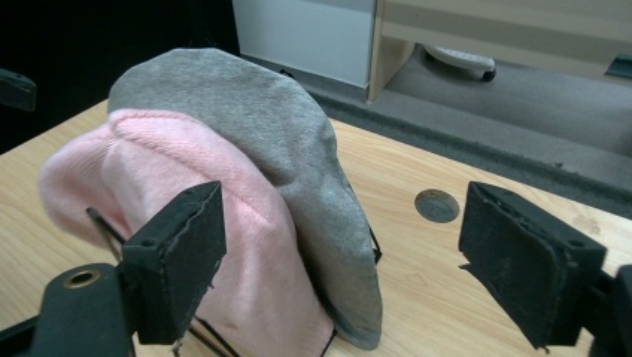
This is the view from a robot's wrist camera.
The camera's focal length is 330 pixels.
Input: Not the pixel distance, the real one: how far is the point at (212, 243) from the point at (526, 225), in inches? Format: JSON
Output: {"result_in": 3}
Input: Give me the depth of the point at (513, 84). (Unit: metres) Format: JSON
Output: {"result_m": 1.63}
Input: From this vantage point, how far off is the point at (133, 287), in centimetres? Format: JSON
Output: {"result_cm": 6}
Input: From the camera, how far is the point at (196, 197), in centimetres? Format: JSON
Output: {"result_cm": 8}
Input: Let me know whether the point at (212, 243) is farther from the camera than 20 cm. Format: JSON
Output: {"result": false}
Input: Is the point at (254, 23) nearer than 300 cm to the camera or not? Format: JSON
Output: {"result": true}
